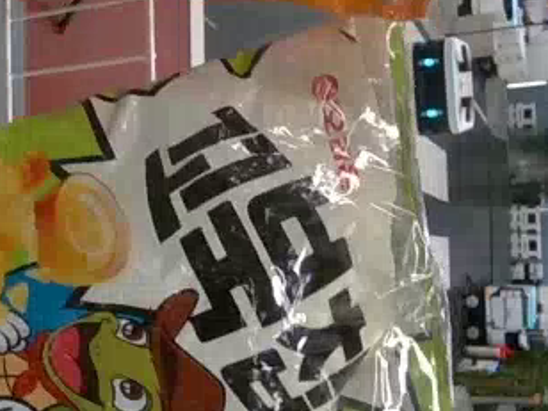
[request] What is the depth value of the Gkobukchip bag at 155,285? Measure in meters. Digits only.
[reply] 0.230
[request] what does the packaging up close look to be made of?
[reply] shiny plastic film
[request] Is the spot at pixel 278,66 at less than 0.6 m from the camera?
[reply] yes
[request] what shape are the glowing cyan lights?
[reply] They're small ovals.
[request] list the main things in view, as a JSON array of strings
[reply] ["snack bag", "white device with two cyan lights", "white chairs"]
